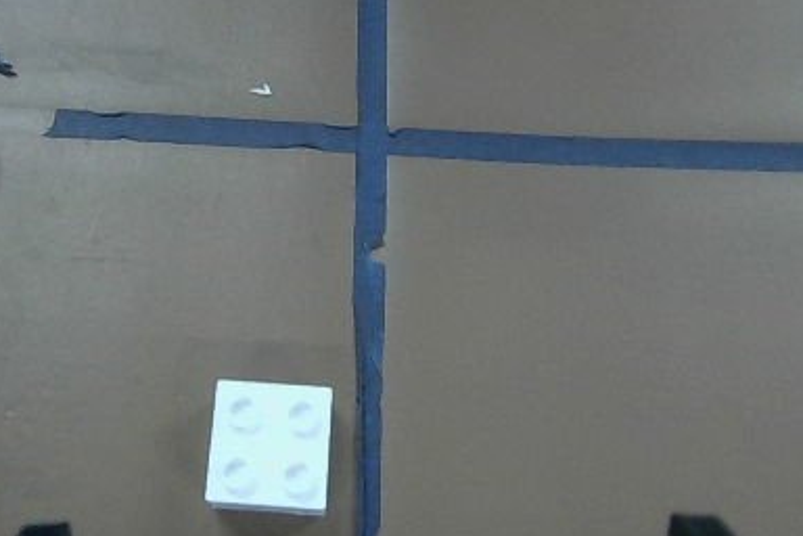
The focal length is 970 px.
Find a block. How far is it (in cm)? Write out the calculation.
Position in the image: (272, 428)
Endpoints: (265, 512), (274, 384)
Size in the image = √((274 - 265)² + (512 - 384)²) = 128 px
True size ≈ 3.2 cm
Distance from the camera = focal length · true size / size in the image = 970 · 3.2 / 128 = 24.2 cm
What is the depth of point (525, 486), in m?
0.272
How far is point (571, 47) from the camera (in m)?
0.326
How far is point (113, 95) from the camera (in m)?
0.319
